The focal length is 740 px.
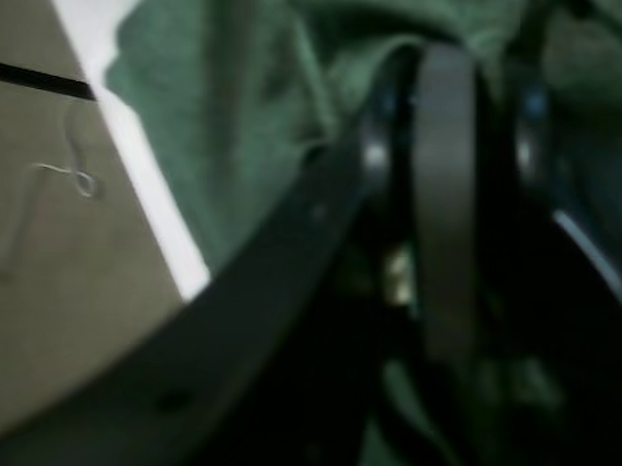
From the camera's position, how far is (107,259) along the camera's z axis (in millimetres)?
1442

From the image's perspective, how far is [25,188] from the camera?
161.6cm

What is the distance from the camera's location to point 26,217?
161.0cm

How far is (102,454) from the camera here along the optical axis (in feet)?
0.192

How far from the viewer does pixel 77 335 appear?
148.5 centimetres

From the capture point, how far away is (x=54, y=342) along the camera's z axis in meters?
1.531

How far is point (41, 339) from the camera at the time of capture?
1556 mm
